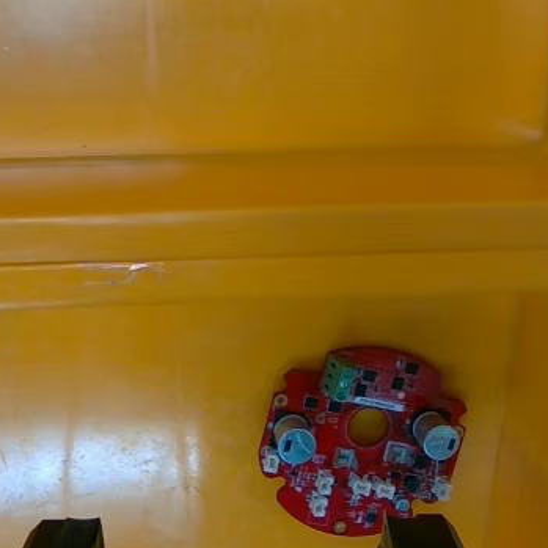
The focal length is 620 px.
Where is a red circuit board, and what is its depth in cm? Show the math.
Position in the image: (336, 482)
Edges: (267, 419), (456, 462)
Apparent size = sqrt((456 - 267)**2 + (462 - 419)**2) = 194 px
Physical size ~ 8.9 cm
Distance from the camera = focal length * physical size / apparent size = 620 * 8.9 / 194 = 28.4 cm
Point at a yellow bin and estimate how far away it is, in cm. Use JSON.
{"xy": [145, 105], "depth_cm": 23.5}
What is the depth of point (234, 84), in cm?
23.3
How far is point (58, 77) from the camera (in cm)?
23.0
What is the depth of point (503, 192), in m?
0.194
